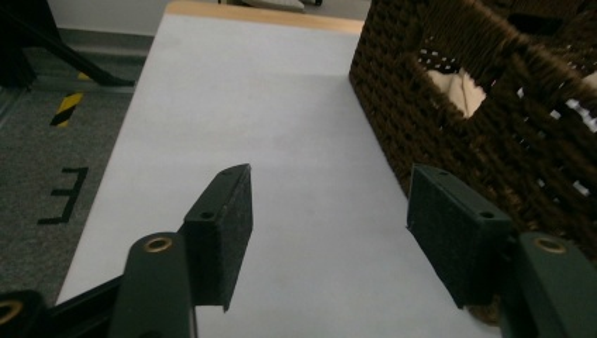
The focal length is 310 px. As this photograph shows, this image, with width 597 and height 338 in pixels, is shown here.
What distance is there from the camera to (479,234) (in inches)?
2.73

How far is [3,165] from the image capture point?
90.3 centimetres

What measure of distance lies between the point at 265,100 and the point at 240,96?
0.077 ft

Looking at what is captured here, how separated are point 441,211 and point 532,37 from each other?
14.34 inches

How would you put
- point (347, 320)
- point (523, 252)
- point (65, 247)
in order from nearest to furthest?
point (523, 252) → point (347, 320) → point (65, 247)

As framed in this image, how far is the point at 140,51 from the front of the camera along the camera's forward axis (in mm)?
1376

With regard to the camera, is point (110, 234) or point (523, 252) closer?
point (523, 252)

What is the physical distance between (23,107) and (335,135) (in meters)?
1.295

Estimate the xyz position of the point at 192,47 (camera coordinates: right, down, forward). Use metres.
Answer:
(-0.115, -0.131, 0.327)

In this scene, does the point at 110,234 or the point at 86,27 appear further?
the point at 86,27

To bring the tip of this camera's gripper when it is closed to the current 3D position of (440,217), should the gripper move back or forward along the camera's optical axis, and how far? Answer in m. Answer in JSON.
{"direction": "back", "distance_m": 0.029}

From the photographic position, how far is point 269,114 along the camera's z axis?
0.886ft

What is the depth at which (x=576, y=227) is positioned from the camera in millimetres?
123

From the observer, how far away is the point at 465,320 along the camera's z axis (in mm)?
173

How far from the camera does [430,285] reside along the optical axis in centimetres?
18.5

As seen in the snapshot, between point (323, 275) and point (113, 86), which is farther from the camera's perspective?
point (113, 86)

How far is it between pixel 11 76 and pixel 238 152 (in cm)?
134.8

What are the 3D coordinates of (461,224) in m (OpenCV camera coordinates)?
(0.040, 0.014, 0.075)

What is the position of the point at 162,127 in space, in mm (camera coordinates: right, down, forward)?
(-107, -33, 239)

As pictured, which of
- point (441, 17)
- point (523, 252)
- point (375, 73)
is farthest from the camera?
point (375, 73)

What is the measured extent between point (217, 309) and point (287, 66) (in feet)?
0.832

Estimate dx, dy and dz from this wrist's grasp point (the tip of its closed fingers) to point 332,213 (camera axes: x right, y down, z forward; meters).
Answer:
(0.014, 0.023, 0.096)

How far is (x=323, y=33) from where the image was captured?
40.5 cm

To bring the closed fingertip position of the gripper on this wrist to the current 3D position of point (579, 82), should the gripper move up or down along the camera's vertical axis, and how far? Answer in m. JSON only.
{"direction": "up", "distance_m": 0.042}

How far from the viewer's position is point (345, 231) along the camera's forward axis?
0.201 m

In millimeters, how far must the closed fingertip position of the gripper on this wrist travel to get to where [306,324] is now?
86
